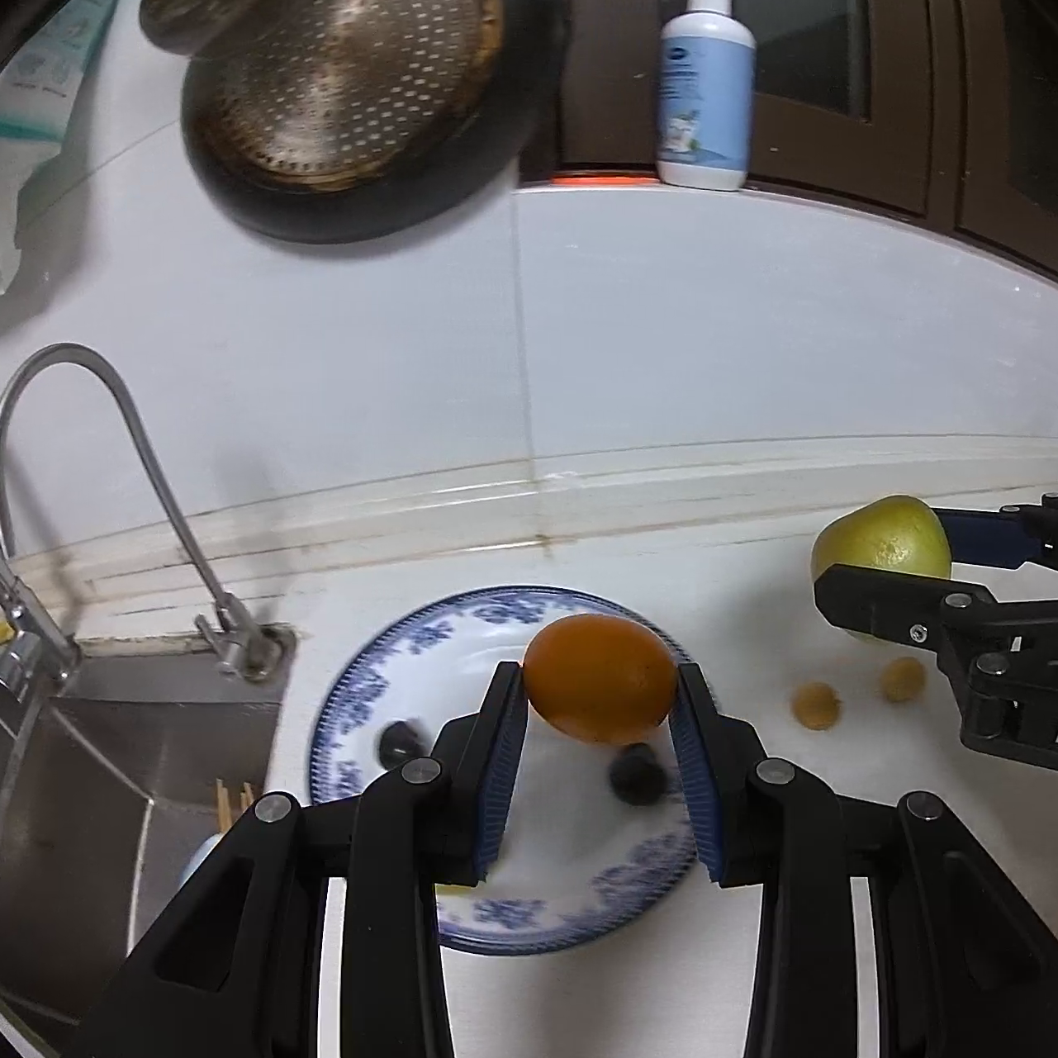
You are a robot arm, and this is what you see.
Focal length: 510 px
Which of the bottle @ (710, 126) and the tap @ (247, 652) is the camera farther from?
Between the bottle @ (710, 126) and the tap @ (247, 652), the greater distance from the camera belongs to the tap.
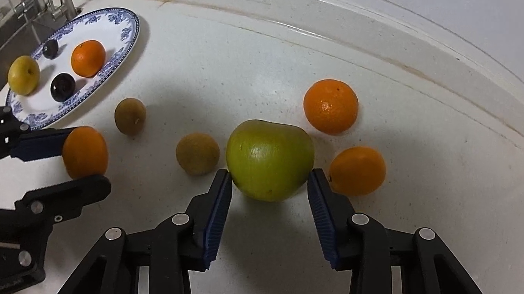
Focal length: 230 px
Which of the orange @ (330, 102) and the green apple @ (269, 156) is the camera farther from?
Between the orange @ (330, 102) and the green apple @ (269, 156), the greater distance from the camera belongs to the orange.
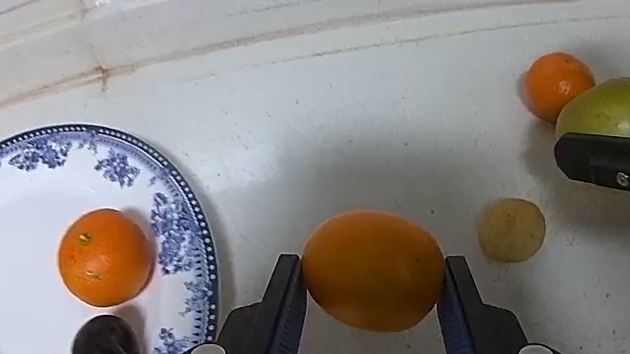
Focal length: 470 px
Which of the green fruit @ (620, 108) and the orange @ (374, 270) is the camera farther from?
Between the green fruit @ (620, 108) and the orange @ (374, 270), the greater distance from the camera belongs to the green fruit.
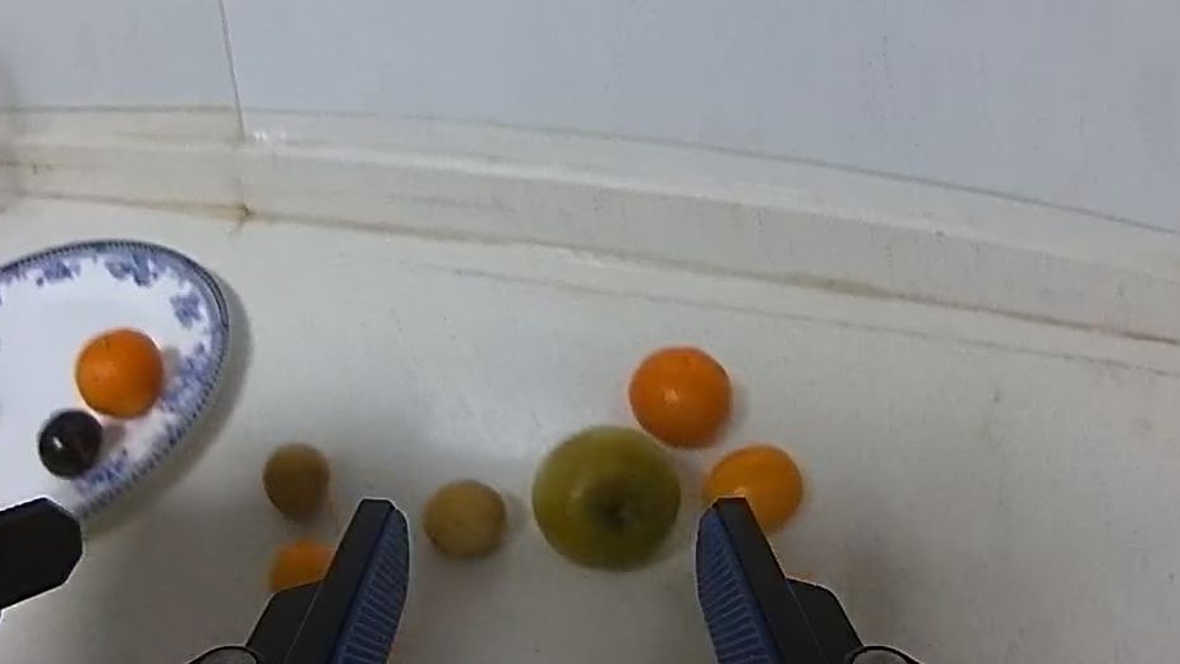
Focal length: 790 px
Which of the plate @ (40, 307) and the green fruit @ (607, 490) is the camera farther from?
Between the plate @ (40, 307) and the green fruit @ (607, 490), the greater distance from the camera belongs to the plate.
